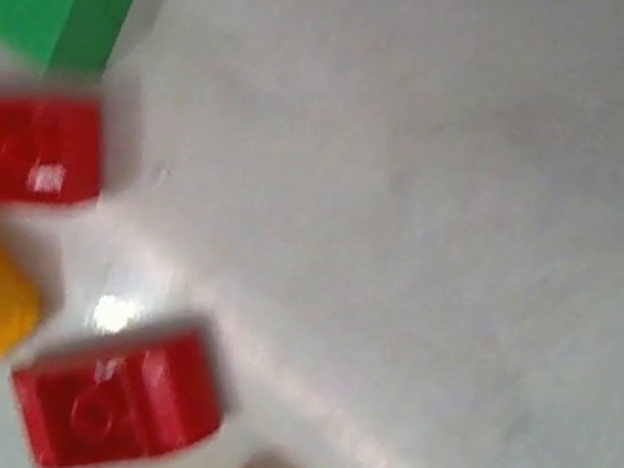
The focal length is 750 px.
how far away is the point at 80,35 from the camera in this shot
19.9 centimeters.
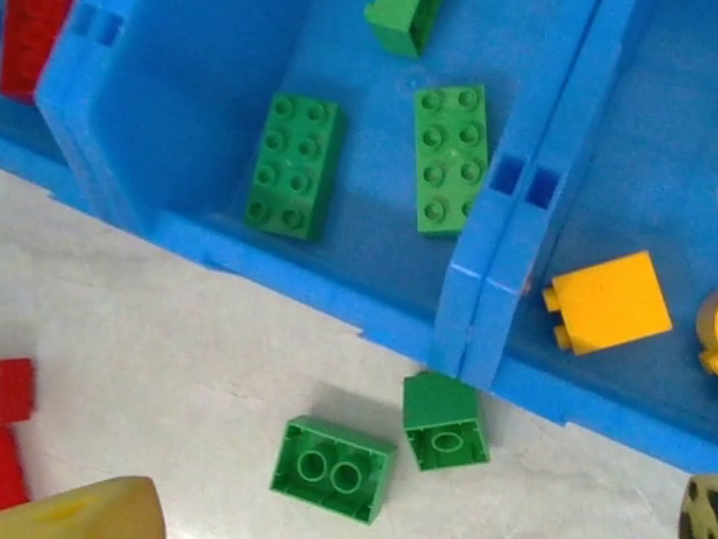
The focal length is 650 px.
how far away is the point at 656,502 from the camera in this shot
26.5 centimeters.
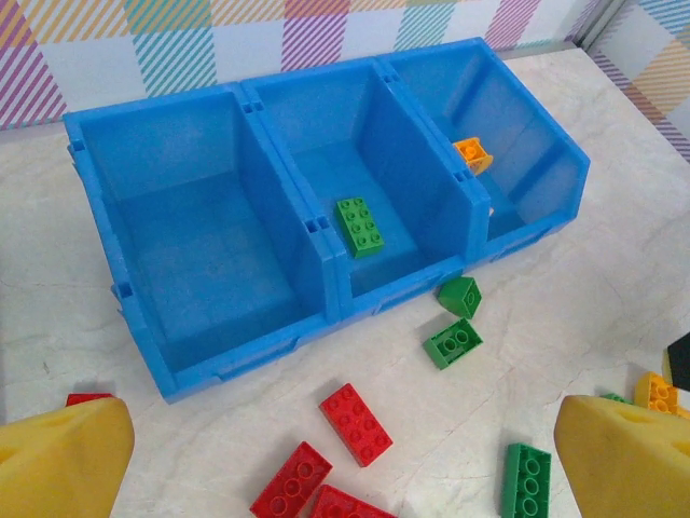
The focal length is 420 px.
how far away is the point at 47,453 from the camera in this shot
6.8 centimeters.
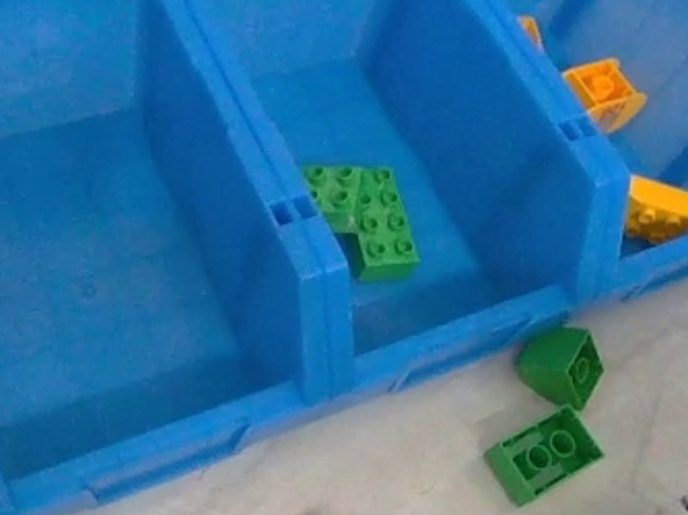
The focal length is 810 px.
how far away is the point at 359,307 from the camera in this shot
44.9 centimeters.
